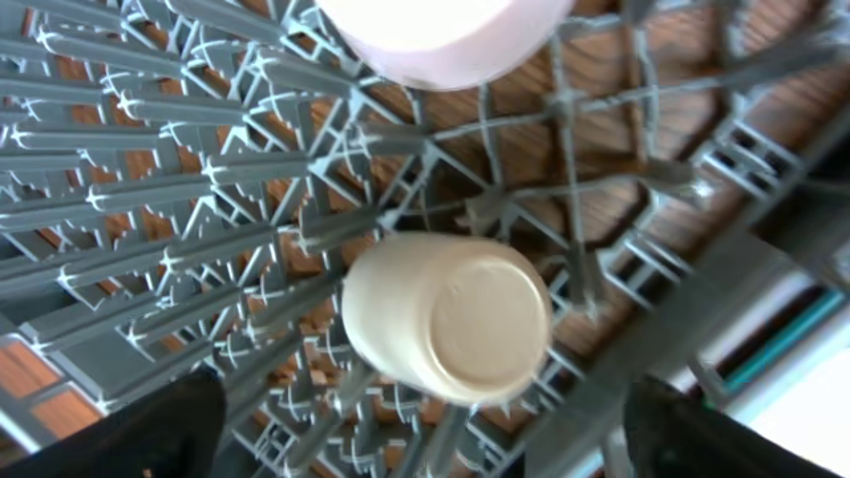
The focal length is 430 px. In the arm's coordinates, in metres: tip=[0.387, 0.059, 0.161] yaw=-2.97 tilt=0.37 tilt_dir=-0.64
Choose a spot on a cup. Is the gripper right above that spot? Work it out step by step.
Cup: at (445, 316)
Spot straight below the gripper: (464, 311)
Offset right in the picture ≈ -0.005 m
Offset up in the picture ≈ -0.001 m
Picture right, in the arm's axes = (cos(yaw), sin(yaw)) = (cos(-2.97), sin(-2.97)) = (-0.985, -0.171)
Picture up, in the arm's axes = (-sin(yaw), cos(yaw)) = (0.171, -0.985)
Move = offset right * picture right + offset up * picture up = -0.005 * (-0.985, -0.171) + (-0.001) * (0.171, -0.985) = (0.005, 0.002) m
Target = tip + move = (0.387, 0.059) + (0.005, 0.002) = (0.392, 0.061) m
Distance to move = sqrt(0.005^2 + 0.002^2) = 0.005 m
Lined up (within 0.02 m)? 0.005 < 0.02, so yes
